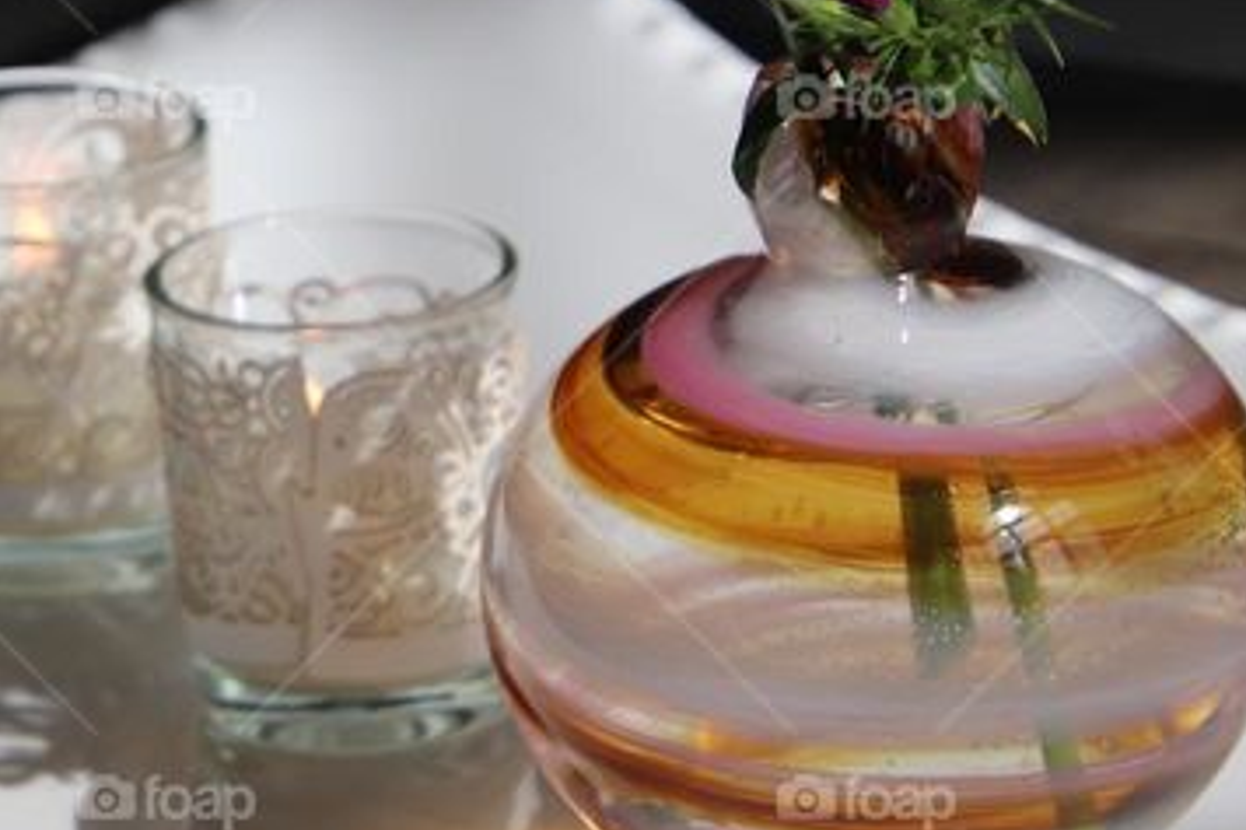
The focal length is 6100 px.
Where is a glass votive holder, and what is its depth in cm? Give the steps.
Pixel: (334, 464)
Endpoints: (334, 218), (334, 744)
Span in the image = 744 − 218 = 526 px
Real span ≈ 7.0 cm
Distance from the camera = focal length × real span ÷ span in the image = 6100 × 7.0 ÷ 526 = 81.2 cm
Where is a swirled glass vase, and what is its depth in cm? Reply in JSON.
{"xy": [883, 600], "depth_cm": 71.7}
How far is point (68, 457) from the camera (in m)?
0.87
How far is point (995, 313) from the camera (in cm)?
73.3
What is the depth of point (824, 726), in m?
0.72
